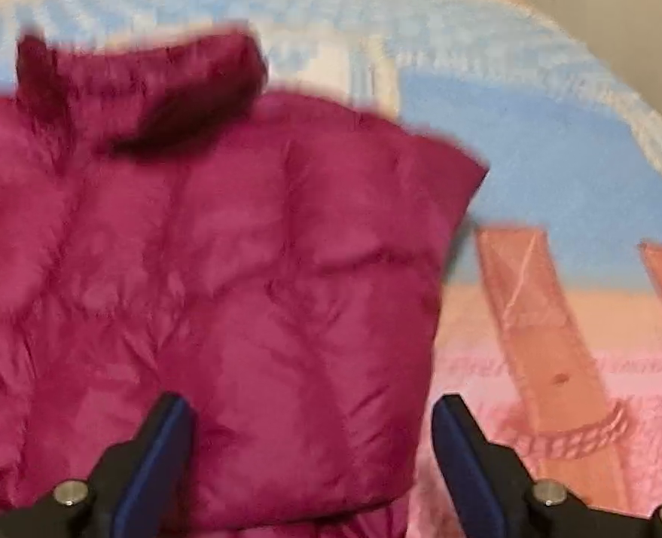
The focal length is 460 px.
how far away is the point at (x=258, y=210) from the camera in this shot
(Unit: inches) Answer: I'd estimate 7.1 inches.
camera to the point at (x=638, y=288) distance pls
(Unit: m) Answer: 0.211 metres, roughly.
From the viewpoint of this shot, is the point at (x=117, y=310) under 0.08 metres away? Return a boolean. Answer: false
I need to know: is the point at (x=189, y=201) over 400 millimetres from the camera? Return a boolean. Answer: false
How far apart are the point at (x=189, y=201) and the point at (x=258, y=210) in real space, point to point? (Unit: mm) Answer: I get 32 millimetres.
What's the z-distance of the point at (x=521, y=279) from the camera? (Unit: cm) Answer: Roughly 20.8 centimetres from the viewpoint.
